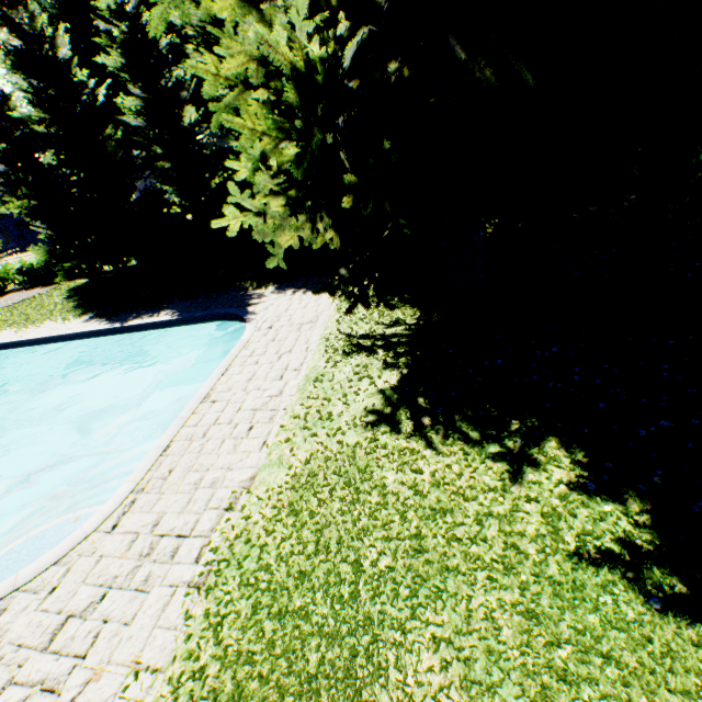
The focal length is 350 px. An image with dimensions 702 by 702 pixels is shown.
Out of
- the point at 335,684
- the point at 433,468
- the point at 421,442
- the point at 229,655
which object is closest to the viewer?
the point at 335,684

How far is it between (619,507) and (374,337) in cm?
589

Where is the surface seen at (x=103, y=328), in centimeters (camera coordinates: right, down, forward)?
(-1024, -93, 1453)

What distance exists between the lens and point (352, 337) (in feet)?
30.6

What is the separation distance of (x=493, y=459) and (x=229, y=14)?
8.05 metres

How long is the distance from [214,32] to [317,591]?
9466 mm

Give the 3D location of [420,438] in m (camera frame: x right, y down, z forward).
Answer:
(1.16, 1.45, 5.85)

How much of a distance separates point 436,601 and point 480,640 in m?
0.52

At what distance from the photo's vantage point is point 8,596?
5121 mm

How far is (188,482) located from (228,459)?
2.48 ft

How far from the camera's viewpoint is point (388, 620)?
3.84m

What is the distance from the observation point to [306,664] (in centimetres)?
363

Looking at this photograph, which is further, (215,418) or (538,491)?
(215,418)

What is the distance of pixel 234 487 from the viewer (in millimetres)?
5891

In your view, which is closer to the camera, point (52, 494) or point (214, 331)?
point (52, 494)

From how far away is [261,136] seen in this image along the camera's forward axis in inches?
251

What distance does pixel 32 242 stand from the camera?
176 ft

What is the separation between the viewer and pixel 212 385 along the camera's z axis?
28.7ft

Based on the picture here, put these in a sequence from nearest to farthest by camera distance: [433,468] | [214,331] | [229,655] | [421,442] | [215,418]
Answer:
[229,655] → [433,468] → [421,442] → [215,418] → [214,331]

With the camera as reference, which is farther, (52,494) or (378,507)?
(52,494)

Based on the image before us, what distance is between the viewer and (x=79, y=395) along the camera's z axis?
15.5m

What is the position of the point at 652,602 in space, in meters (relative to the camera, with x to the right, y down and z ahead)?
(2.93, 2.45, 3.42)

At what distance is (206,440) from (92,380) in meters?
13.3
